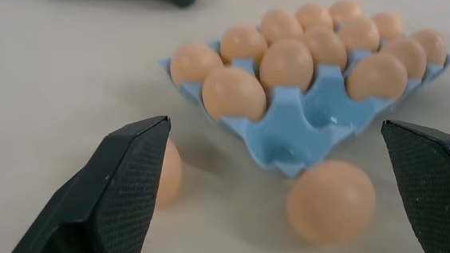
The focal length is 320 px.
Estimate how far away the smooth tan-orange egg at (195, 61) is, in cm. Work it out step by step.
Physical span ≈ 3.7 cm
Edges: (172, 79), (212, 49)
Span in the image = √((212 - 172)² + (79 - 49)²) = 50 px
Distance from the camera = focal length × physical span / span in the image = 320 × 3.7 / 50 = 23.7 cm
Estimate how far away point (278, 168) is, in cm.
16.5
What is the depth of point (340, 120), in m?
0.227
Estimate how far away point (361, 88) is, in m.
0.230
